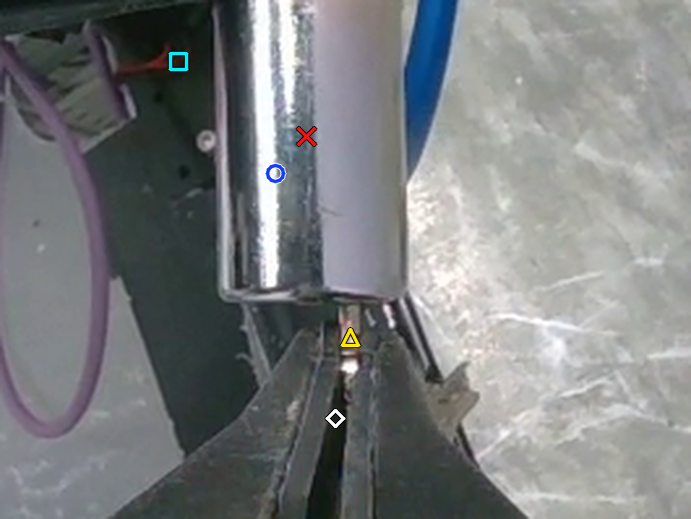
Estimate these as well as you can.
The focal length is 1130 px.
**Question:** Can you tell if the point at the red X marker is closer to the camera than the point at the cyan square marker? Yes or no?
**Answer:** Yes.

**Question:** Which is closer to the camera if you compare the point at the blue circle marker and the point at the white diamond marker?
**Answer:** The point at the white diamond marker.

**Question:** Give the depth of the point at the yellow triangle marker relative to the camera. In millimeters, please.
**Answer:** 137 mm.

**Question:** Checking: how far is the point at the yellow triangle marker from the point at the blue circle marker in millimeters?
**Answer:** 22 mm.

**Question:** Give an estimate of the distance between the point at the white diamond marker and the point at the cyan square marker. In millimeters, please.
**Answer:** 441 mm.

